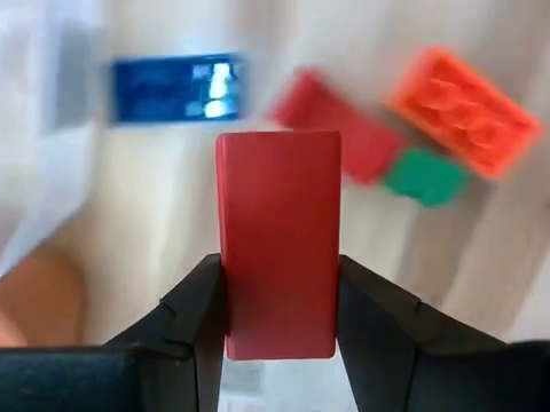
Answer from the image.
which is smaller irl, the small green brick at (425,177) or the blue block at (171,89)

the small green brick

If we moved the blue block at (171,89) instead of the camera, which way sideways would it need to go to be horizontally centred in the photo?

right

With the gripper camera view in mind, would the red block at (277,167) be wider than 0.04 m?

no

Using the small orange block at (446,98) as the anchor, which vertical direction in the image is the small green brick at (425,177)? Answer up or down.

down

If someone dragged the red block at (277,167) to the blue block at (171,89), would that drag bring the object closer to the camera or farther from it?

farther

